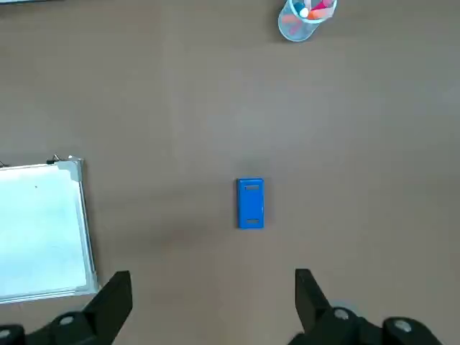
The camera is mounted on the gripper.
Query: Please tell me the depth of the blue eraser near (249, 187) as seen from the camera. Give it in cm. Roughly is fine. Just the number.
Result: 59
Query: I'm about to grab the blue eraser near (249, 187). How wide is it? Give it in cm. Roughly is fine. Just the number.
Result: 5
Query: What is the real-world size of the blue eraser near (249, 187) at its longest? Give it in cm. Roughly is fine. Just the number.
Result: 11
